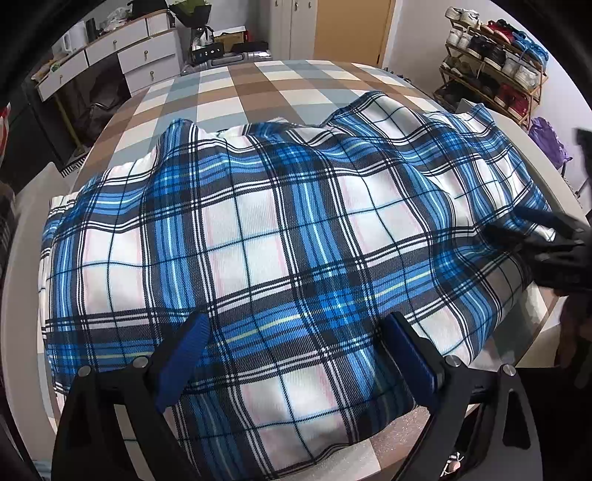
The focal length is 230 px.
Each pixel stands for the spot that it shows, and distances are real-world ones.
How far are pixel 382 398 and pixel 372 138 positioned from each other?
0.19m

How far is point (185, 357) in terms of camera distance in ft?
0.27

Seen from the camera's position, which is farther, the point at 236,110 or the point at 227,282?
the point at 236,110

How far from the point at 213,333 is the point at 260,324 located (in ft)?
0.08

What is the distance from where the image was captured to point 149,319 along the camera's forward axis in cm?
10.3

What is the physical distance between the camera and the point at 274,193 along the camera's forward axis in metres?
0.13

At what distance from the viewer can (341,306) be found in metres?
0.12

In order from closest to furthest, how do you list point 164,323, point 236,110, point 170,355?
point 170,355
point 164,323
point 236,110

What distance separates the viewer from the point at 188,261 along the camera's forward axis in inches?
4.53

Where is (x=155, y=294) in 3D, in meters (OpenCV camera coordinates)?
(-0.078, 0.022, 0.108)

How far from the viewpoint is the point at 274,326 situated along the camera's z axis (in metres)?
0.11

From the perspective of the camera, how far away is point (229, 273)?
0.12 m

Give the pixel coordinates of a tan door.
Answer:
(351, 29)

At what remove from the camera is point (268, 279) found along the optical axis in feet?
0.38

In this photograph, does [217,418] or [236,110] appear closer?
[217,418]

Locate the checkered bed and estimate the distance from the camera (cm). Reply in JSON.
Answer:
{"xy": [236, 93], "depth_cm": 29.4}

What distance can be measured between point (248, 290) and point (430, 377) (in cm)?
9.2

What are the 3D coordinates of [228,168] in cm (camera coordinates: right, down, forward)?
(-4.2, -5.2, 12.9)

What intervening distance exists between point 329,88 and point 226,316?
0.40m
